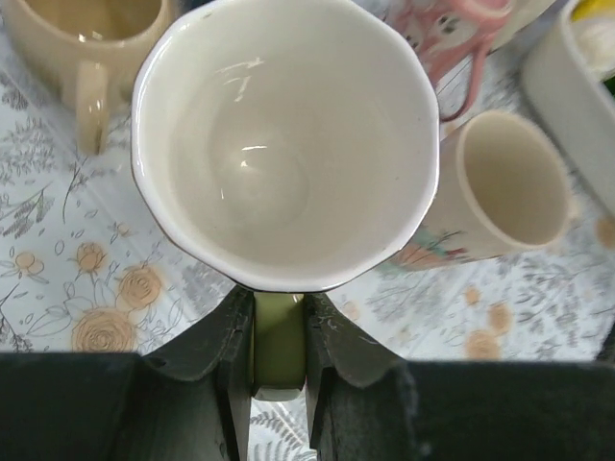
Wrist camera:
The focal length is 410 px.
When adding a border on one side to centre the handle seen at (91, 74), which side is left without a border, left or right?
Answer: right
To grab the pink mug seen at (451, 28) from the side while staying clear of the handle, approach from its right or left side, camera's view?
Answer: right
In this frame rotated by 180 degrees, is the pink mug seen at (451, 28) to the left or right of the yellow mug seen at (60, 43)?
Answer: left
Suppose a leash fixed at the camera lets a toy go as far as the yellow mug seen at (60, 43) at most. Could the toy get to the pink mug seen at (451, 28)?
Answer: no
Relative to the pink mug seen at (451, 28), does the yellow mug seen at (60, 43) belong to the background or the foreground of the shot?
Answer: the foreground
